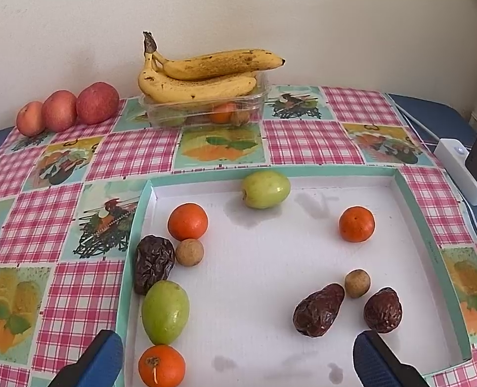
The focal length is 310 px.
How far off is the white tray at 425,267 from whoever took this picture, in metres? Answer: 0.26 metres.
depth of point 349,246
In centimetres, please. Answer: 28 centimetres.
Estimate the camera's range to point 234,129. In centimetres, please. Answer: 44 centimetres.
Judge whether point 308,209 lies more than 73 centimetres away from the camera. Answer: No.
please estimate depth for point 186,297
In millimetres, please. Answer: 225 millimetres.
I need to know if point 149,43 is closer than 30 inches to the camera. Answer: Yes.
